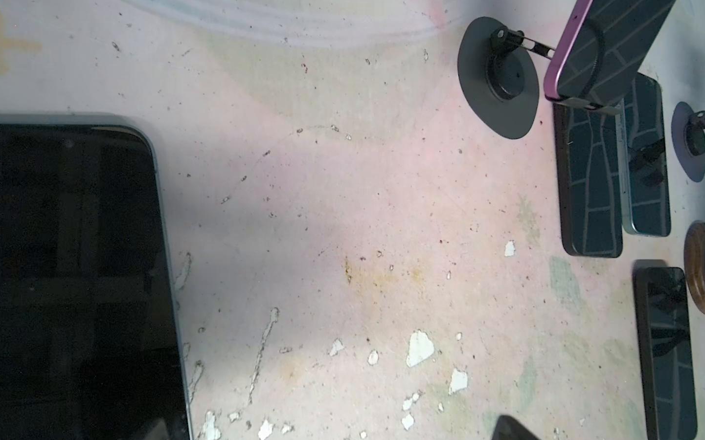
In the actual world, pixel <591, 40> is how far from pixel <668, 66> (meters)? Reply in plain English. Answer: distance from pixel <591, 40> to pixel <668, 66> is roughly 0.324 m
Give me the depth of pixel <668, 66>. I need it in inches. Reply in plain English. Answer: From where the picture was taken, pixel <668, 66> is about 16.1 in away.
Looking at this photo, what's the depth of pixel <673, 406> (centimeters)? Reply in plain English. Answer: Pixel <673, 406> is at a depth of 30.4 cm.
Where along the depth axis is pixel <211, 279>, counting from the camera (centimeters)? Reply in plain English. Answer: The z-distance from the camera to pixel <211, 279> is 14.4 cm.
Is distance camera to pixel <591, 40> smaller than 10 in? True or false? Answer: True.
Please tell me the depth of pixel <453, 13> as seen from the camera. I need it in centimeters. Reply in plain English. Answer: The depth of pixel <453, 13> is 24.9 cm.
